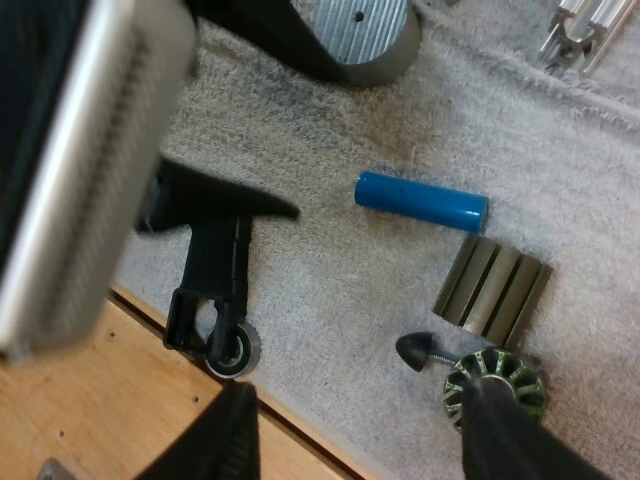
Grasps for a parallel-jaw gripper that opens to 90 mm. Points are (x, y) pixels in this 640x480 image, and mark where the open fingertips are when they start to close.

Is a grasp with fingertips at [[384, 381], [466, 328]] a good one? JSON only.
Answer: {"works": true}

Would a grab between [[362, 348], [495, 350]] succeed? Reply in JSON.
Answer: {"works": true}

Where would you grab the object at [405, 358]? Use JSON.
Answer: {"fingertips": [[417, 309], [431, 392]]}

